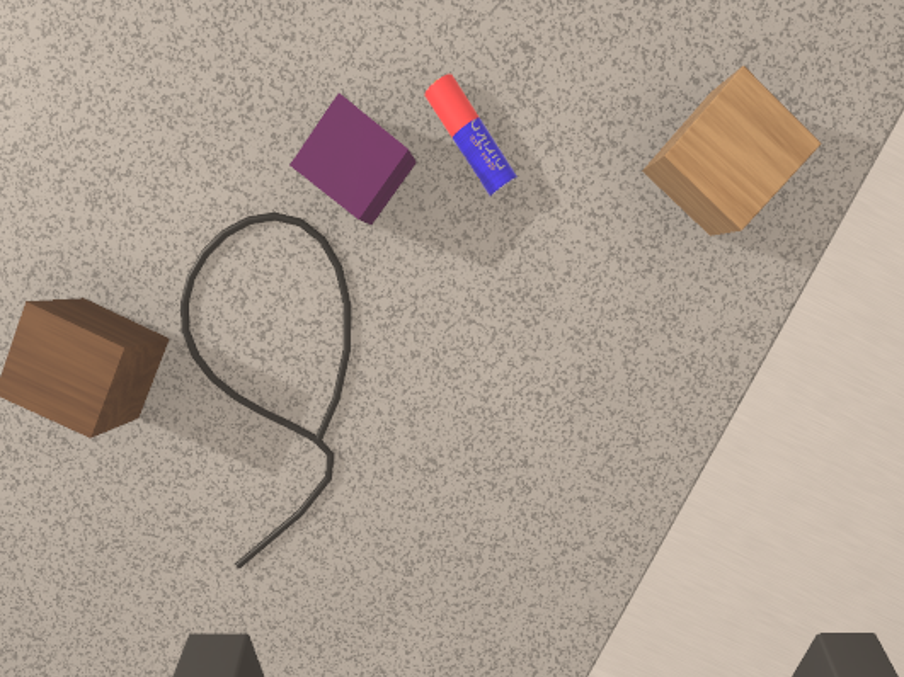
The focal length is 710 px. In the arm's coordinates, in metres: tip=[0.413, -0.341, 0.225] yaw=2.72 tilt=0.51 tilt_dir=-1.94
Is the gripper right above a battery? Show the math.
Battery: at (470, 135)
Going straight down, the gripper lands at: (502, 402)
Error right in the picture: about -0.015 m
Error up in the picture: about 0.116 m
Picture right, in the arm's axes = (cos(yaw), sin(yaw)) = (cos(2.72), sin(2.72)) = (-0.912, 0.409)
Picture up, in the arm's axes = (-sin(yaw), cos(yaw)) = (-0.409, -0.912)
Move = error right * picture right + error up * picture up = -0.015 * (-0.912, 0.409) + 0.116 * (-0.409, -0.912) = (-0.034, -0.112) m
Target = tip + move = (0.413, -0.341) + (-0.034, -0.112) = (0.379, -0.453) m
Distance to move = sqrt((-0.034)^2 + (-0.112)^2) = 0.117 m
Lined up (within 0.02 m)? 0.117 >= 0.02, so no
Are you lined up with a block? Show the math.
Block: at (353, 160)
Going straight down, the gripper lands at: (502, 402)
Error right in the picture: about -0.061 m
Error up in the picture: about 0.103 m
Picture right, in the arm's axes = (cos(yaw), sin(yaw)) = (cos(2.72), sin(2.72)) = (-0.912, 0.409)
Picture up, in the arm's axes = (-sin(yaw), cos(yaw)) = (-0.409, -0.912)
Move = error right * picture right + error up * picture up = -0.061 * (-0.912, 0.409) + 0.103 * (-0.409, -0.912) = (0.014, -0.119) m
Target = tip + move = (0.413, -0.341) + (0.014, -0.119) = (0.427, -0.460) m
Distance to move = sqrt(0.014^2 + (-0.119)^2) = 0.120 m
Lined up (within 0.02 m)? 0.120 >= 0.02, so no
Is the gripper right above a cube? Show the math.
Cube: at (731, 155)
Going straight down, the gripper lands at: (502, 402)
Error right in the picture: about 0.085 m
Error up in the picture: about 0.104 m
Picture right, in the arm's axes = (cos(yaw), sin(yaw)) = (cos(2.72), sin(2.72)) = (-0.912, 0.409)
Picture up, in the arm's axes = (-sin(yaw), cos(yaw)) = (-0.409, -0.912)
Move = error right * picture right + error up * picture up = 0.085 * (-0.912, 0.409) + 0.104 * (-0.409, -0.912) = (-0.120, -0.060) m
Target = tip + move = (0.413, -0.341) + (-0.120, -0.060) = (0.293, -0.401) m
Distance to move = sqrt((-0.120)^2 + (-0.060)^2) = 0.134 m
Lined up (within 0.02 m)? 0.134 >= 0.02, so no
